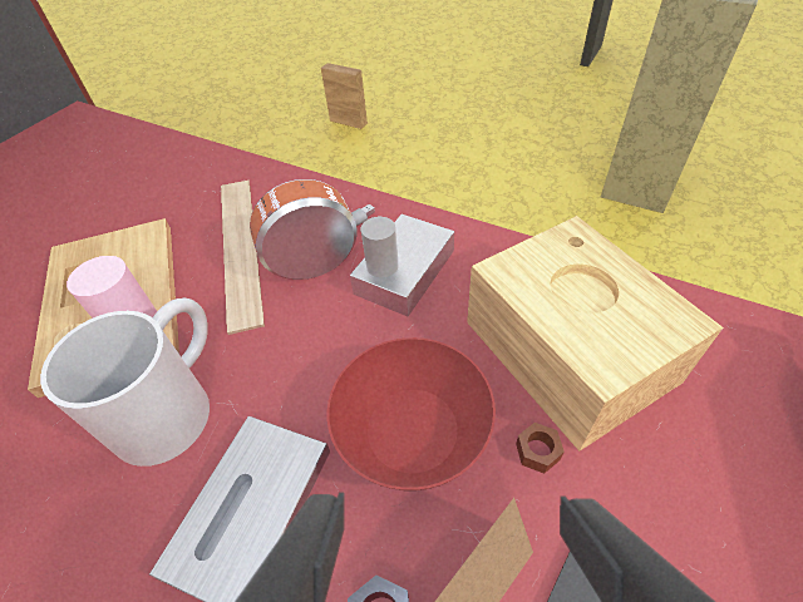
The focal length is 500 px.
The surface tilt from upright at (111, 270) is 90 deg.
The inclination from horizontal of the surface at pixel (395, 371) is 53 deg.
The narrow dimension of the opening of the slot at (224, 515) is 1.1 centimetres.
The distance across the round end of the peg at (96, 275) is 3.9 centimetres.
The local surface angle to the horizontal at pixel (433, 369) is 54 deg.
